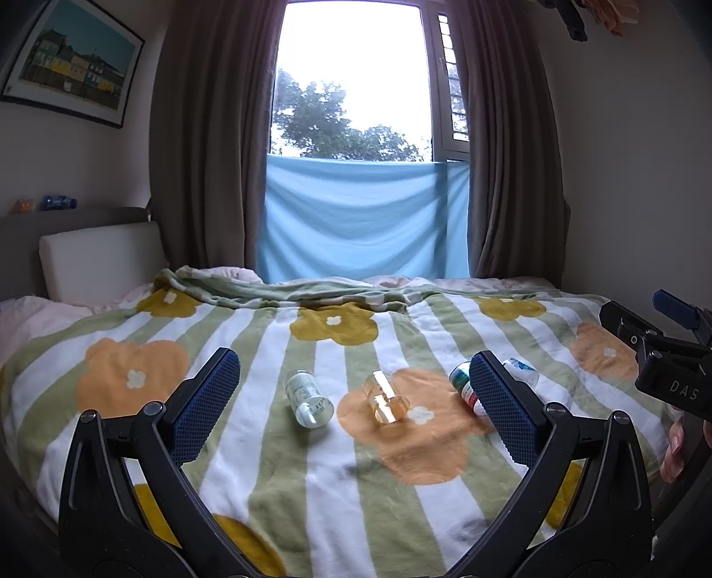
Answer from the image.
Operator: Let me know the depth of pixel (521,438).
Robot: About 64 mm
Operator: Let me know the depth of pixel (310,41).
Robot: About 1106 mm
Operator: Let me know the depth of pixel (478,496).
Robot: About 232 mm
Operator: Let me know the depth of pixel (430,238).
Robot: About 1384 mm
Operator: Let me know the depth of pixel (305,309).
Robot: About 847 mm
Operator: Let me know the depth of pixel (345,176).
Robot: About 1279 mm
